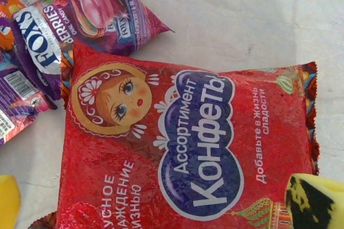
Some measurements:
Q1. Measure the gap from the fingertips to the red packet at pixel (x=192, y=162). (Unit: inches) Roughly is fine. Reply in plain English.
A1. Distance is 4 in.

